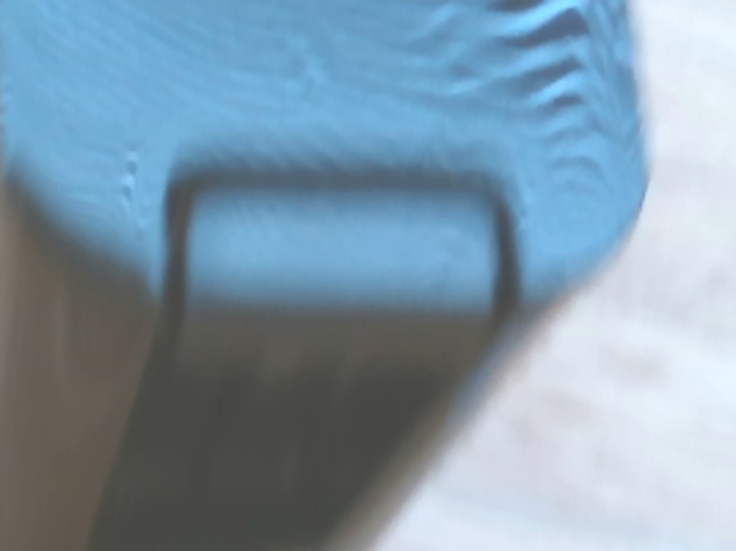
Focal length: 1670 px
Between the surface at (17,398) and the surface at (312,249), the lens is nearest to the surface at (312,249).
Going straight from the toaster at (288,56) to the surface at (252,519) covers 8.6 cm.
Of the two, the surface at (583,472) and the toaster at (288,56), the one nearest the camera is the toaster at (288,56).
The surface at (649,28) sits 38.6 cm from the camera.
The camera is separated from the surface at (252,519) by 24.8 cm.
